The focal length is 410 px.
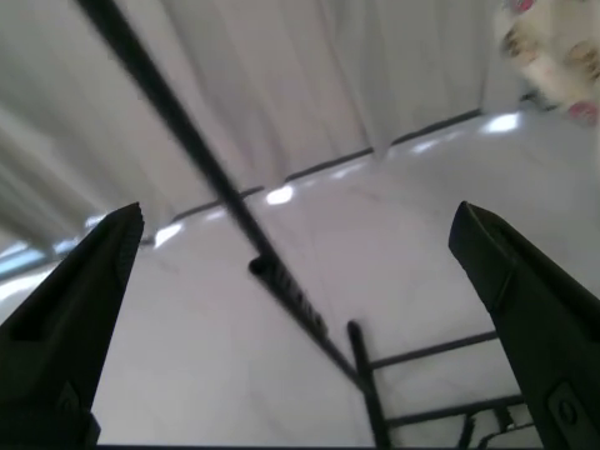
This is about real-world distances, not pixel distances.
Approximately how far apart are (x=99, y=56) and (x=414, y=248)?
1037 mm

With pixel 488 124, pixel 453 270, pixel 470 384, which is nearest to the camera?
pixel 470 384

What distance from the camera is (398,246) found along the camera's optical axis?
126.2 centimetres

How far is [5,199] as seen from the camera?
1323mm

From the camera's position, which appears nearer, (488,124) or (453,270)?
(453,270)

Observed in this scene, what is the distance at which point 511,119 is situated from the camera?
1387 mm

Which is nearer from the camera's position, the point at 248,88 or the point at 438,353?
the point at 438,353

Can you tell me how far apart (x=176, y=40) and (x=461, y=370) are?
3.626 ft

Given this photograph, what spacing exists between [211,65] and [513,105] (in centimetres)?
96.1

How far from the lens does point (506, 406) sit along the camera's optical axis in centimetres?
95.4

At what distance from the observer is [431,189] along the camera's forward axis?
133.2cm

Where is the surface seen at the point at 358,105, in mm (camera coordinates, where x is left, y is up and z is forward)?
(-179, 375, 1297)

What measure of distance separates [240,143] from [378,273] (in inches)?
23.75

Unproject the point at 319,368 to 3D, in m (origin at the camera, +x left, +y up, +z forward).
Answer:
(-0.051, -0.392, 1.120)

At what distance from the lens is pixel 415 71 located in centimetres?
129.2

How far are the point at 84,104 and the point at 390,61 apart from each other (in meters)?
0.92

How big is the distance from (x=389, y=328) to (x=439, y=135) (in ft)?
2.29

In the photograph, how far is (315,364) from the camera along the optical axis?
1.13 m

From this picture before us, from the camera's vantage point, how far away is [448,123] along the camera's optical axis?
4.706ft

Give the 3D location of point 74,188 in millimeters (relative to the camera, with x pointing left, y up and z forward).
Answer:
(738, 121, 1267)

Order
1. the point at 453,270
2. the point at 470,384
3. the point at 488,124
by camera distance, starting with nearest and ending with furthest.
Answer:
the point at 470,384, the point at 453,270, the point at 488,124

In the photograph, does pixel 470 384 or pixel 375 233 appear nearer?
pixel 470 384

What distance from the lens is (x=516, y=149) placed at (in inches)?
52.20
